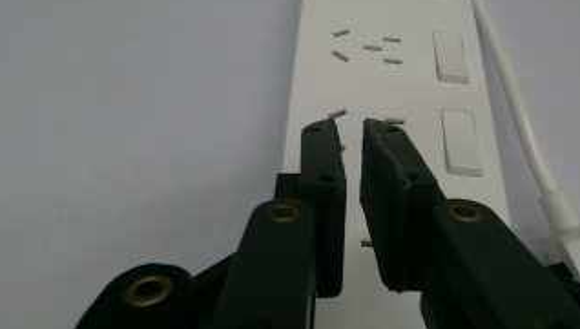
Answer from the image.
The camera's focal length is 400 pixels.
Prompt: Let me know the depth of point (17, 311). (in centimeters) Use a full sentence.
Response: Point (17, 311) has a depth from the camera of 14.9 centimeters.

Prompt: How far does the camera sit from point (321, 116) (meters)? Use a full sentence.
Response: The camera sees point (321, 116) at a depth of 0.157 meters.

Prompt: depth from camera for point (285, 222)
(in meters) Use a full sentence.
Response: Relative to the camera, point (285, 222) sits at a depth of 0.070 meters.

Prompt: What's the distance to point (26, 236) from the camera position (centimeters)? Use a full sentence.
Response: The camera sees point (26, 236) at a depth of 16.1 centimeters.

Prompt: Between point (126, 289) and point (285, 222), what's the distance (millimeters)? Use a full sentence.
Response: The distance of point (126, 289) from point (285, 222) is about 26 millimeters.

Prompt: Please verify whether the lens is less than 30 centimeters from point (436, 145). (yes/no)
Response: yes

